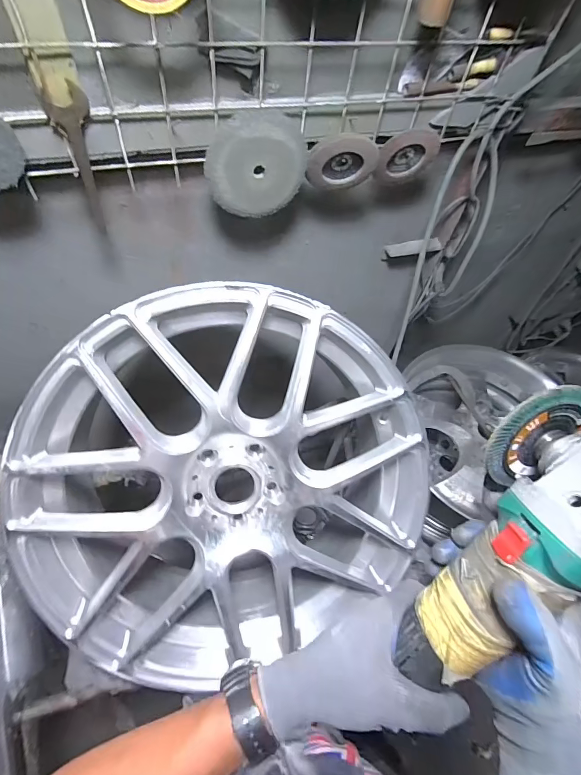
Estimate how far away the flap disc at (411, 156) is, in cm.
54.1
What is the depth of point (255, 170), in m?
0.473
